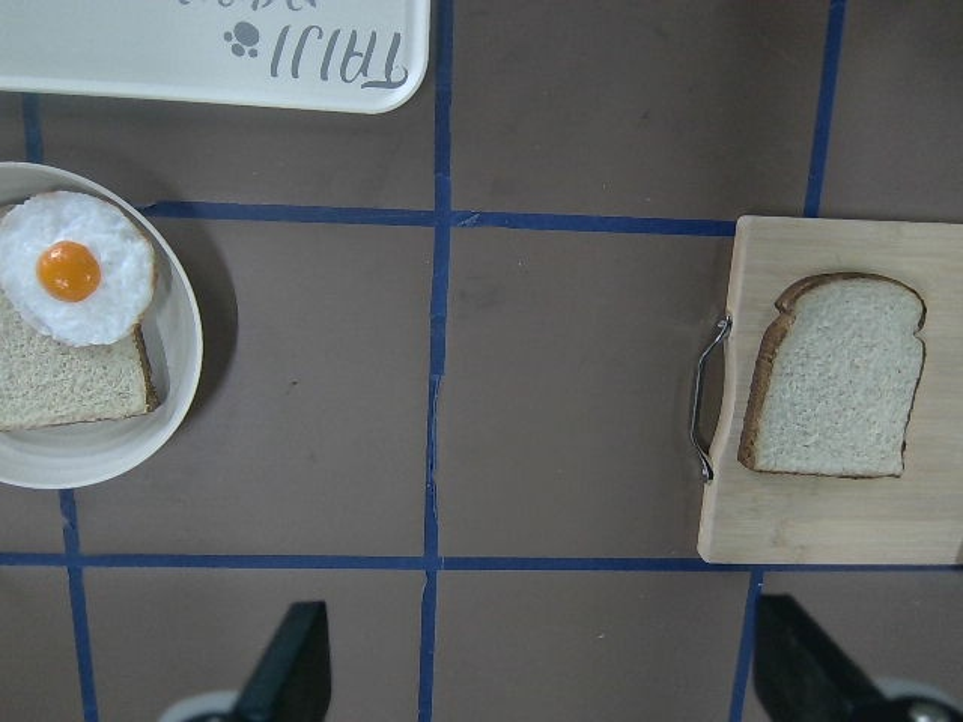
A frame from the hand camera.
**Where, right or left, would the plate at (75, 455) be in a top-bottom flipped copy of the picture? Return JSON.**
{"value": "left"}

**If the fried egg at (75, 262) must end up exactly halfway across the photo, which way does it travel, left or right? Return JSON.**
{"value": "right"}

